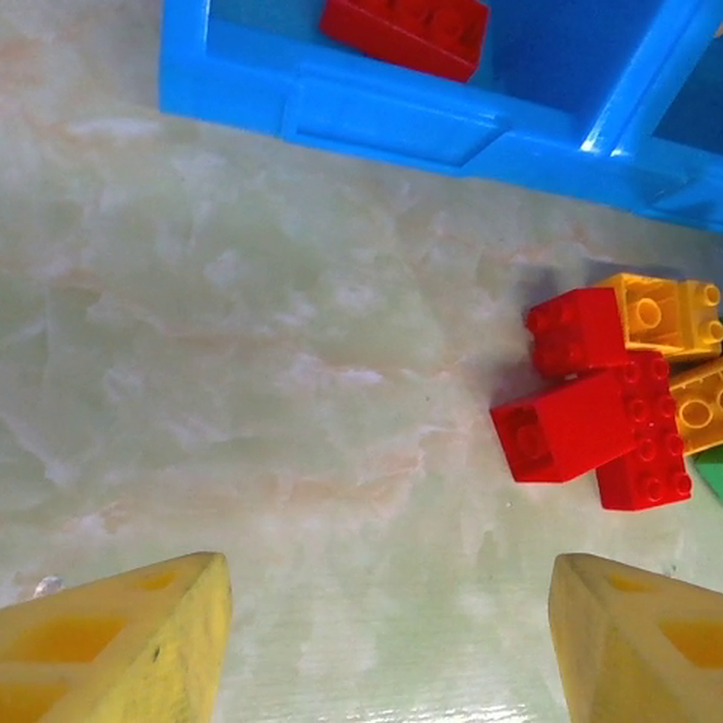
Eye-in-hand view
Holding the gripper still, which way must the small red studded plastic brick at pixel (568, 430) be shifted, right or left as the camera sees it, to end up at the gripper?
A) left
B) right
A) left
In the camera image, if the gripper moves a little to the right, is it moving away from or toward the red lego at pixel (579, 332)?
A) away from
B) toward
B) toward
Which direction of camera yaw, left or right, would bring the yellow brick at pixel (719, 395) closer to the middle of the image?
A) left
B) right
B) right
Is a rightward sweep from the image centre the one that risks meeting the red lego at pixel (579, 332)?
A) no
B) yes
B) yes
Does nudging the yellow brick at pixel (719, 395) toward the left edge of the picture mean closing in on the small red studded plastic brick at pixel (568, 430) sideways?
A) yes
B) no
A) yes
